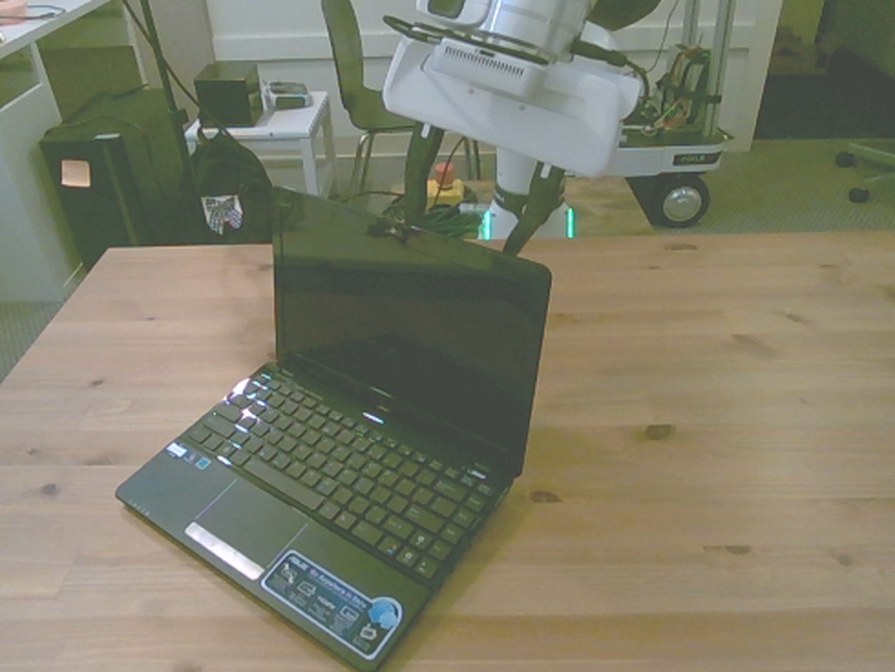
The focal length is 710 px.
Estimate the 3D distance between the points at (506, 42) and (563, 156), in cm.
9.6
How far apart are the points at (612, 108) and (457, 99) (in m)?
0.124
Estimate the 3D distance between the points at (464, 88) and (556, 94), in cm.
7.4
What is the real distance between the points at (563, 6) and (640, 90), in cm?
8.5
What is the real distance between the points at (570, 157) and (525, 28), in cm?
10.2
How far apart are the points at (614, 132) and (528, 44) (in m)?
0.091
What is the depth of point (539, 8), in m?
0.520
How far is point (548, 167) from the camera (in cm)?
56.2
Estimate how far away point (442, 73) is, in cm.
57.8
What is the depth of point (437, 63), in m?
0.581
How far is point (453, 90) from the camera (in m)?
0.576
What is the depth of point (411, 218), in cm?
61.4
